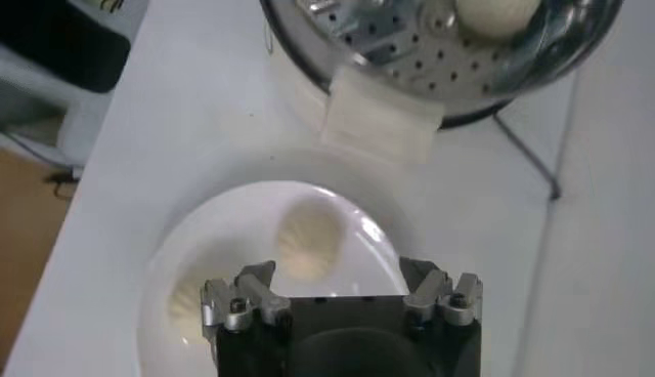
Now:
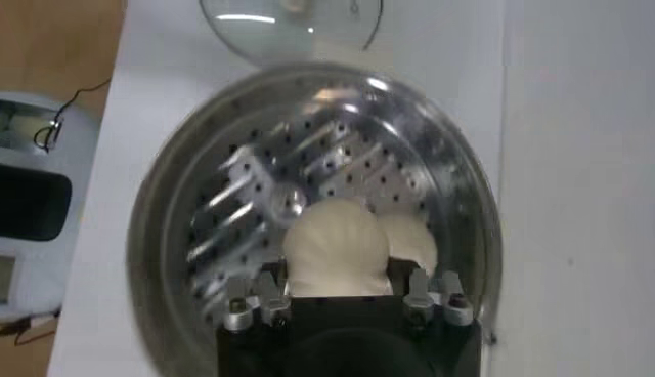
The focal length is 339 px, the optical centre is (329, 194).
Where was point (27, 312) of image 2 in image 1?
[71, 162]
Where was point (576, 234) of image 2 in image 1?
out of view
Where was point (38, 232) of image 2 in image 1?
[94, 82]
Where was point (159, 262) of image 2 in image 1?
out of view
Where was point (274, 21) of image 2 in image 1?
out of view
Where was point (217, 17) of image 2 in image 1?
out of view
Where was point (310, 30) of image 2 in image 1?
out of view
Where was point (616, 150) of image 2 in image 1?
out of view
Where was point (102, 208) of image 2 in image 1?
out of view
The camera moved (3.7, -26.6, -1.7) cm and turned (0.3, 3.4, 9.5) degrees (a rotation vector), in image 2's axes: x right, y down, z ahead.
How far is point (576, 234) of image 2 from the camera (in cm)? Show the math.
In image 1: out of view, so can't triangulate
Depth ≈ 40.3 cm
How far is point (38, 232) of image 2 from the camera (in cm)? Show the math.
In image 1: (94, 82)
Lens distortion: small
With the camera's turn undone = (94, 82) rotated by (-0.3, -3.4, -9.5) degrees = (47, 123)
Parallax in y = 123 − 232 = -109 px
Pixels from centre = 123 − 194 = -71 px
Depth = (focal length × move down − pixels from centre × move ahead) / parallax = (339 × (-26.6) − (-71) × (-1.7)) / (-109) = (-9017.4 − 120.7) / (-109) = -9138.1 / (-109) = 83.8 cm
